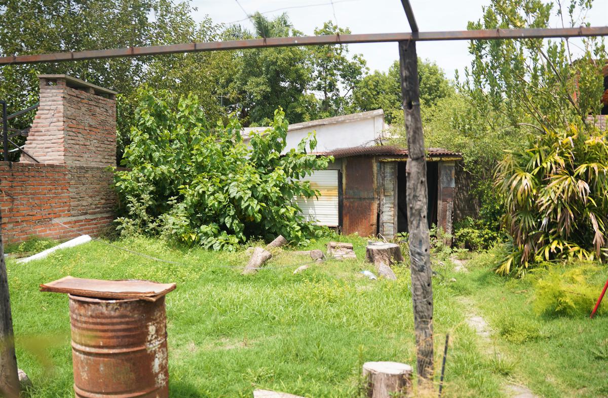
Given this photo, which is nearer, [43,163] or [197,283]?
[197,283]

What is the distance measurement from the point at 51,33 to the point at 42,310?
1325 centimetres

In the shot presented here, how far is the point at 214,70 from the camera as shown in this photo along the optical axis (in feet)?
58.3

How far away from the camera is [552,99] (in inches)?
338

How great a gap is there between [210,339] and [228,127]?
701cm

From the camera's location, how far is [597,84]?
8.05m

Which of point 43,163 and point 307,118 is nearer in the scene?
point 43,163

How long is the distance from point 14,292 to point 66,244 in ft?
8.55

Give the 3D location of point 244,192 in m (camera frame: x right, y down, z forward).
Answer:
(-1.23, -0.13, 9.95)

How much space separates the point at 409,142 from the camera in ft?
12.1

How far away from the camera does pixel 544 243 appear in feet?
25.0

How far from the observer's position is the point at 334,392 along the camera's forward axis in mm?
3908

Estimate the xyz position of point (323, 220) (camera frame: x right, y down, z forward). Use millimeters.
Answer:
(492, 545, 12391)

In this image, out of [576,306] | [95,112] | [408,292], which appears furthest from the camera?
[95,112]

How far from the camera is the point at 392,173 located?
11680 millimetres

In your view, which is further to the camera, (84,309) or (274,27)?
(274,27)

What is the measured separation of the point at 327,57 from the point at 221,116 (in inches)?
330

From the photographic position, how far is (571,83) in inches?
327

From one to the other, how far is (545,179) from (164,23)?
16027 mm

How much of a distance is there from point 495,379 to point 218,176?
750 centimetres

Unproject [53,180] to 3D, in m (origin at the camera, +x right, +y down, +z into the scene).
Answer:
(-4.82, -0.37, 9.20)

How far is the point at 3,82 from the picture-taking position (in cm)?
1509

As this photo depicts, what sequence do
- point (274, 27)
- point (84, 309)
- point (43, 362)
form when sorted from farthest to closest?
1. point (274, 27)
2. point (43, 362)
3. point (84, 309)
